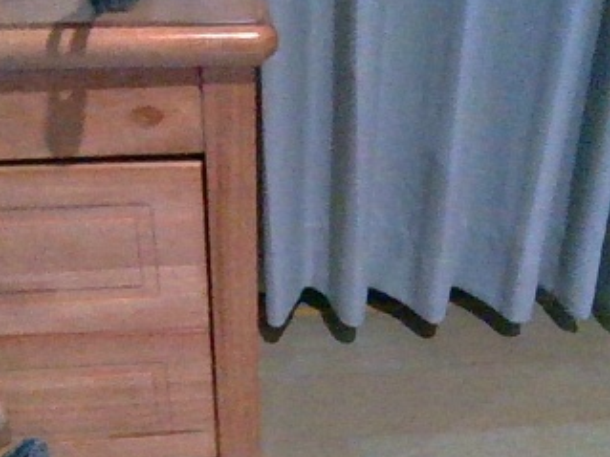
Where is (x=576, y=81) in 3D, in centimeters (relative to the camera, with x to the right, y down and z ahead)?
(30.6, -16.4, 87.8)

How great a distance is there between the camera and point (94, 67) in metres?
0.525

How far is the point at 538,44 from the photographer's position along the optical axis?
2.821 feet

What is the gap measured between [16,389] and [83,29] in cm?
30.5

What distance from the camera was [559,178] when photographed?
92.7 cm

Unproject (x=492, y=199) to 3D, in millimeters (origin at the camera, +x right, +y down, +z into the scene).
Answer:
(227, -34, 934)

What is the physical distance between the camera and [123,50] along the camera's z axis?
1.650 feet

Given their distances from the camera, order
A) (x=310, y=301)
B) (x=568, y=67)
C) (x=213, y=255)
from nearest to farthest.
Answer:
1. (x=213, y=255)
2. (x=568, y=67)
3. (x=310, y=301)

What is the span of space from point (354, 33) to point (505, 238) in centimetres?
30.4

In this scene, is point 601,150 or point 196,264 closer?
point 196,264

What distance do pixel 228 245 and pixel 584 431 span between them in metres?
0.591

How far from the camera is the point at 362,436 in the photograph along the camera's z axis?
0.925 metres

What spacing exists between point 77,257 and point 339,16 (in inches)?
16.70

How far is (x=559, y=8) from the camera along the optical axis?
841 millimetres

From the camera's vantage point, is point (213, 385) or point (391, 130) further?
point (391, 130)

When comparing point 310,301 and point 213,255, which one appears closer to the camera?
point 213,255

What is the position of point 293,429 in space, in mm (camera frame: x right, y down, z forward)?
(-14, 250, 929)

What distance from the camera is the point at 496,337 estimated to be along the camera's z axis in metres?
1.099

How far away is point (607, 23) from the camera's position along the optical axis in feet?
2.871

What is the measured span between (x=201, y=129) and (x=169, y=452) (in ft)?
1.001

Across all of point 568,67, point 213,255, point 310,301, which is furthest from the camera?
point 310,301

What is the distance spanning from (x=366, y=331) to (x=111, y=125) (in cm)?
64.0

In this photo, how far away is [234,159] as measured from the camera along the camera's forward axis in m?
0.560
